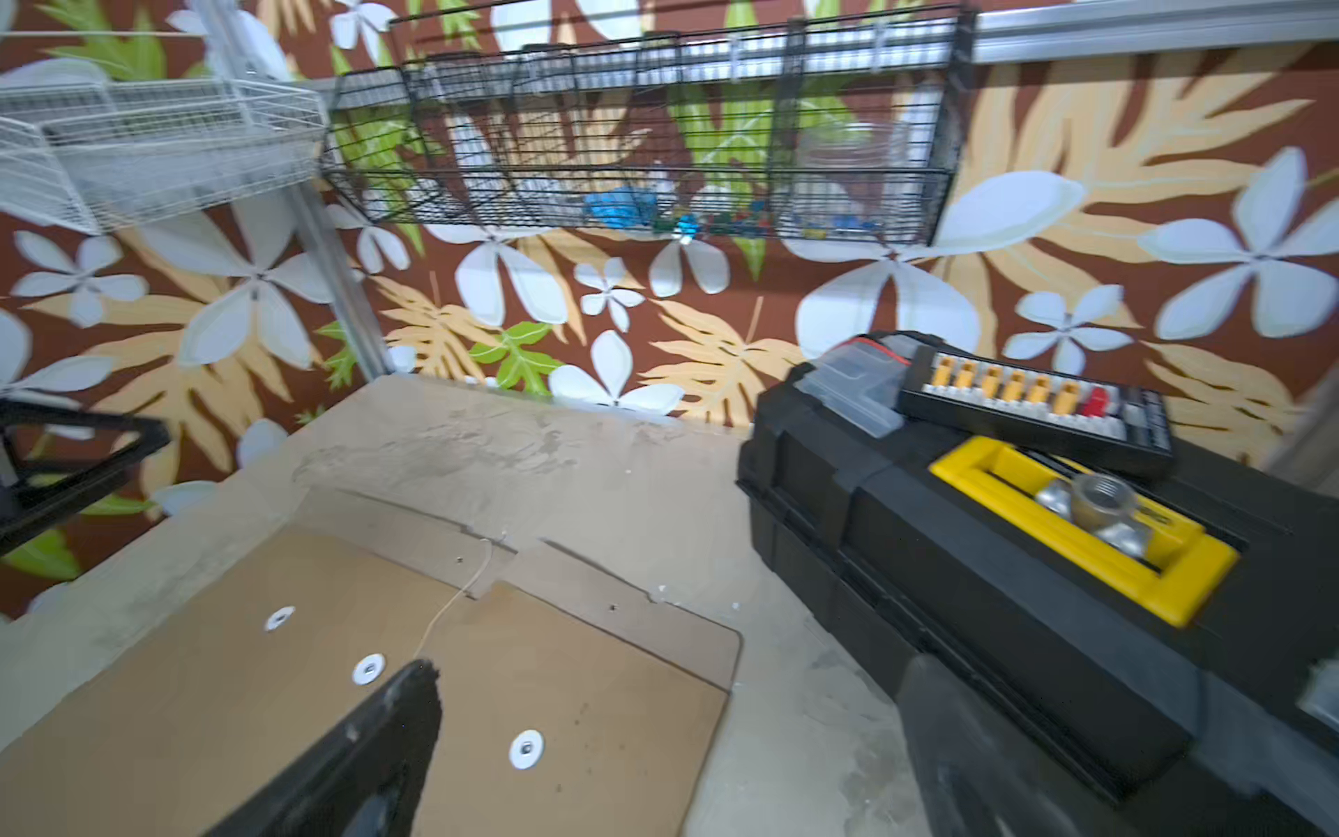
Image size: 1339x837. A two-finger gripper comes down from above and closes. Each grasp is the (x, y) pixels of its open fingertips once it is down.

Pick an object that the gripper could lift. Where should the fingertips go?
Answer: [[1044, 483], [1158, 536]]

